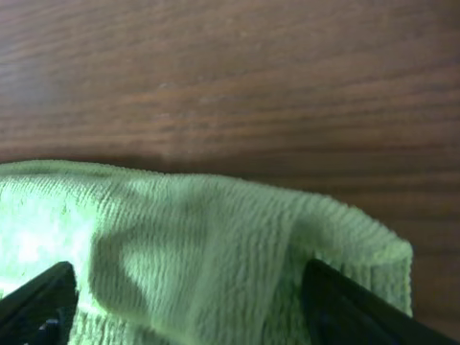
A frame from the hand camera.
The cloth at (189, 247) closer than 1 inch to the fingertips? yes
